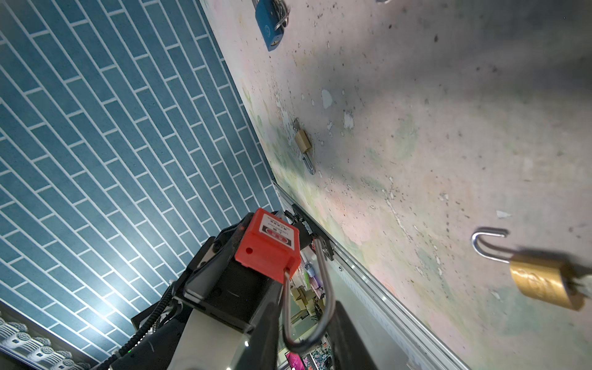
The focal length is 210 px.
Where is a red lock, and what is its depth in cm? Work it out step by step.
Position in the image: (268, 252)
Endpoints: (245, 233), (300, 261)
Apparent size = sqrt((300 - 245)^2 + (261 - 233)^2) = 62 px
True size ≈ 4.0 cm
Depth = focal length * true size / apparent size = 210 * 4.0 / 62 = 13.5 cm
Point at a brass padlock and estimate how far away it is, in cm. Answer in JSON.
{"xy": [541, 276], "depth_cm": 9.9}
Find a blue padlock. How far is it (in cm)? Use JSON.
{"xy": [272, 12], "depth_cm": 21.4}
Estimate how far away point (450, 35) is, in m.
0.095
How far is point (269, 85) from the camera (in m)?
0.348
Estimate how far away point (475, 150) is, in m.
0.108
